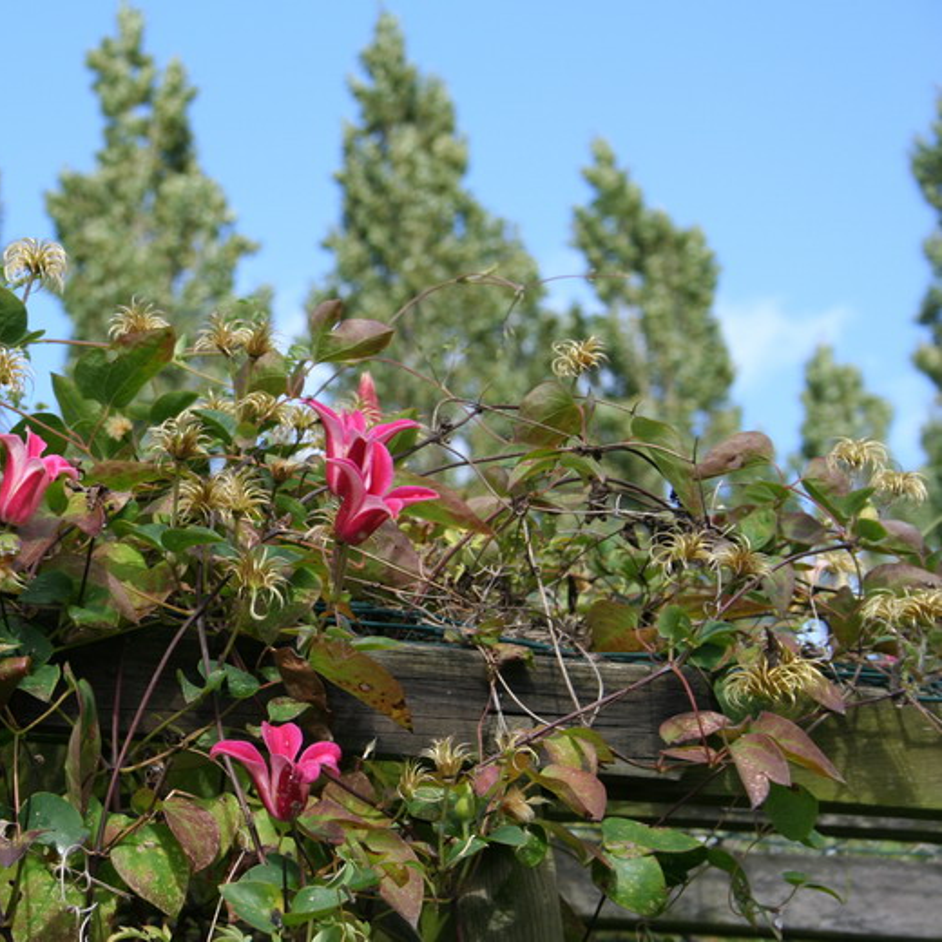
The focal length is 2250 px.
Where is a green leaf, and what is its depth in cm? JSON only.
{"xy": [361, 678], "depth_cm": 119.3}
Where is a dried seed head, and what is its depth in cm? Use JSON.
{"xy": [772, 680], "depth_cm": 125.5}
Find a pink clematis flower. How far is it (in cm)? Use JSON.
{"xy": [281, 767], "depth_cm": 114.6}
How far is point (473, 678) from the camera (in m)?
1.301
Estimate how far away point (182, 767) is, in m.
1.217
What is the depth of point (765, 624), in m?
1.349
